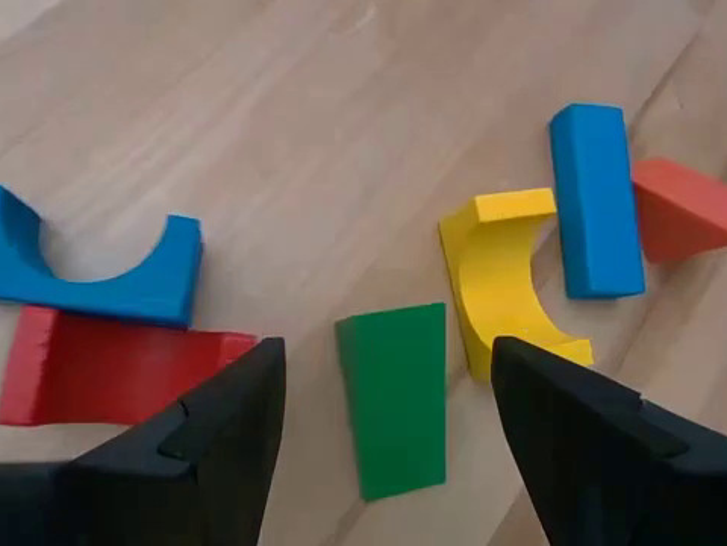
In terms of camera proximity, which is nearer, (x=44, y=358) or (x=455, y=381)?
(x=44, y=358)

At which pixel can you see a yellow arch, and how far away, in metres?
(502,288), 0.179 metres

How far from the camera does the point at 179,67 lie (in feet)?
0.55

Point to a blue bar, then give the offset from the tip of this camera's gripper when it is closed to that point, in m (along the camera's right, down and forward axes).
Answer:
(595, 197), offset (0.084, -0.049, 0.081)

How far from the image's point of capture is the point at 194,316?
0.16 meters

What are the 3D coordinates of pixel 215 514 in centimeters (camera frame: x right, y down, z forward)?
(-2.1, 3.4, 6.8)

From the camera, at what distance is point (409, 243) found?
0.598 feet

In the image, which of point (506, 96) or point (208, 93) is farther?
point (506, 96)

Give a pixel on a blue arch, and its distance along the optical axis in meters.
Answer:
(78,298), 0.122 meters

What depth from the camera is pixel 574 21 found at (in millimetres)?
221

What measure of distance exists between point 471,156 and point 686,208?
8.2cm

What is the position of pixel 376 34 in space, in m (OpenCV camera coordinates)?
(0.005, -0.093, 0.192)

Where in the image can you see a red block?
[109,372]

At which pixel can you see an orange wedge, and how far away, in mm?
(698, 213), 186 mm

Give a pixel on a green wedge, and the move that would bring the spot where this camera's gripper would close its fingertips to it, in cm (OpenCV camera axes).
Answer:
(397,396), offset (0.6, 1.9, 4.6)

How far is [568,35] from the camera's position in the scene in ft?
0.72

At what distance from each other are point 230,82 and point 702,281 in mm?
211

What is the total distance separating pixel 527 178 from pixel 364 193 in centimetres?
7.0

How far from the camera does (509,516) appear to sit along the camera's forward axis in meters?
0.18

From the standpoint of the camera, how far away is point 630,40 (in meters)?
0.23

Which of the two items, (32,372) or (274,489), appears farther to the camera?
(274,489)

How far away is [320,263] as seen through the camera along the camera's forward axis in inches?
6.75

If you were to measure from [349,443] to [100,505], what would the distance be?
0.13 m
